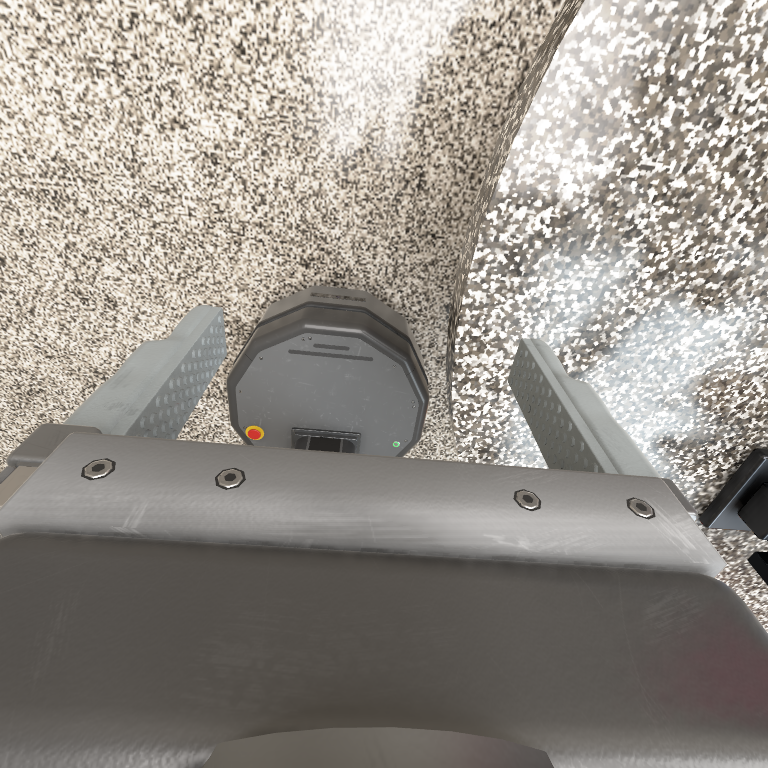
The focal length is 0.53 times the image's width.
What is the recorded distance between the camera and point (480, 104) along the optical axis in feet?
3.074

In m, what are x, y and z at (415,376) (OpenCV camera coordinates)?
(0.076, -0.018, 1.028)

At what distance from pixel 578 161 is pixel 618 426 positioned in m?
0.295

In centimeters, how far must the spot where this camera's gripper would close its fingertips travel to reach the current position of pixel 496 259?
25.2

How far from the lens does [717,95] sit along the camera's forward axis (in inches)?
12.13

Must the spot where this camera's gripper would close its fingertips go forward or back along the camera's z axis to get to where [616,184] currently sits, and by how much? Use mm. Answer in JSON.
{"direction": "forward", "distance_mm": 177}

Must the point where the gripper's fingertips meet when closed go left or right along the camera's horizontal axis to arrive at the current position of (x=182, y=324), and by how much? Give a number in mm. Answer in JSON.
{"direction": "left", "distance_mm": 61}

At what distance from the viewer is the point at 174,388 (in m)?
0.118

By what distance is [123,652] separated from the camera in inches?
1.83

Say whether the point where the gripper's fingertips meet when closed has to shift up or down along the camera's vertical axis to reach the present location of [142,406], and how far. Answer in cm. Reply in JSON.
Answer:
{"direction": "down", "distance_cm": 2.0}

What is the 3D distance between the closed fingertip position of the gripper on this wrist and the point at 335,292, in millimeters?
970

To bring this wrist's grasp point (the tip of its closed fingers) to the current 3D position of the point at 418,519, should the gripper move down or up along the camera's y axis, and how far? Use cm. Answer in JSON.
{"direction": "down", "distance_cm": 3.6}

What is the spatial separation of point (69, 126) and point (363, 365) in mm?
849

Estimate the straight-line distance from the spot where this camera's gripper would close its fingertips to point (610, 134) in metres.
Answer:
0.293

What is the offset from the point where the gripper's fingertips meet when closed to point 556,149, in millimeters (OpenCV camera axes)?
(137, -166, 163)

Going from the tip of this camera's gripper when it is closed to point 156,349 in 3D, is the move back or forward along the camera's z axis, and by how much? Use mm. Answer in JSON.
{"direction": "back", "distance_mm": 41}

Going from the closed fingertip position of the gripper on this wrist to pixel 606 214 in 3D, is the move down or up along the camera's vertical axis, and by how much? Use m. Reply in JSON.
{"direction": "up", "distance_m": 0.126}

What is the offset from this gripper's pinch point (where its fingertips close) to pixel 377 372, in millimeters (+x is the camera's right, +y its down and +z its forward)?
(-11, -13, 851)

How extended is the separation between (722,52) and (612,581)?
1.321 feet

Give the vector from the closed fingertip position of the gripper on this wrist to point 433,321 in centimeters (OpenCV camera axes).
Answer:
(14.7, -16.6, 106.3)
